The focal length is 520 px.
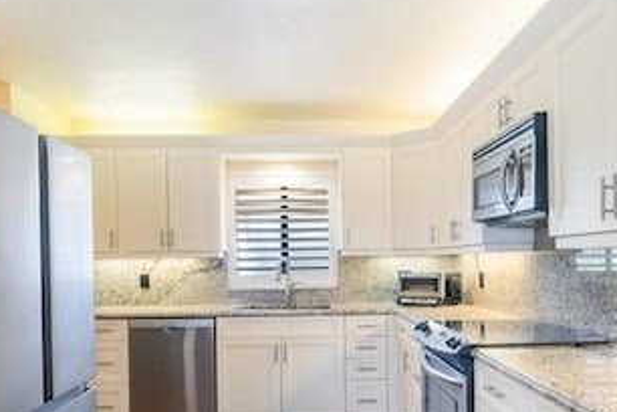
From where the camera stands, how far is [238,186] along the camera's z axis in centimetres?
452

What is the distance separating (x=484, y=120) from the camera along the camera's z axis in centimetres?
299

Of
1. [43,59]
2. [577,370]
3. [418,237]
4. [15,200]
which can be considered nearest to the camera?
[577,370]

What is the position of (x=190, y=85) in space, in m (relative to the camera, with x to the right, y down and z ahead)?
(-0.83, -0.83, 3.88)

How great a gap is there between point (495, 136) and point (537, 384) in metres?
1.60

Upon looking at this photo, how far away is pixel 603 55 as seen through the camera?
5.86 feet

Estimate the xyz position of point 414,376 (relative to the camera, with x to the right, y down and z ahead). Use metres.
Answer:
(0.69, 1.11, 3.19)

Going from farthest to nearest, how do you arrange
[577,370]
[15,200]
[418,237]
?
[418,237], [15,200], [577,370]

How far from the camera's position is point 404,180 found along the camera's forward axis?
4184mm

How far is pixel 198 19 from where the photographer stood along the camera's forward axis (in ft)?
9.36

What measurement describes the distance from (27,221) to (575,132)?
2.09 metres

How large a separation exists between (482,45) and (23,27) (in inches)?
101

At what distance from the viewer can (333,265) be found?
14.6ft

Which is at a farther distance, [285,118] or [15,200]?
[285,118]

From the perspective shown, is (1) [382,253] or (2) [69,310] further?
(1) [382,253]

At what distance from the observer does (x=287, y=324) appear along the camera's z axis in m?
3.84

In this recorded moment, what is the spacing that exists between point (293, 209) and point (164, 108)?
1.32m

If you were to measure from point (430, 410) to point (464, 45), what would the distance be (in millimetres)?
2098

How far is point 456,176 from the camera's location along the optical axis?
350cm

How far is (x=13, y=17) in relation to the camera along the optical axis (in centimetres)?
285

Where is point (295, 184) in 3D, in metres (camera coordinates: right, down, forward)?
(-0.10, -0.15, 4.53)

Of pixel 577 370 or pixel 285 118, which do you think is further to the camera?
pixel 285 118

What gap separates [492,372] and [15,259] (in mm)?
1802
